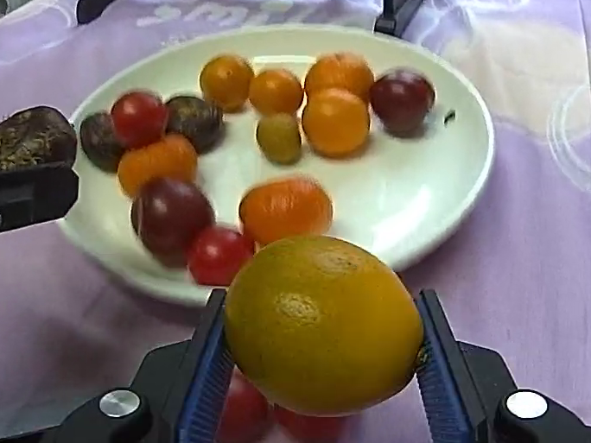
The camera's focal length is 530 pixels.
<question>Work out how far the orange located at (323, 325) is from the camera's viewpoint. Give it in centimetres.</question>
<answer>9.6 cm or so.</answer>
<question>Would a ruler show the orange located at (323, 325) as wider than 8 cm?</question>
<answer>Nope</answer>
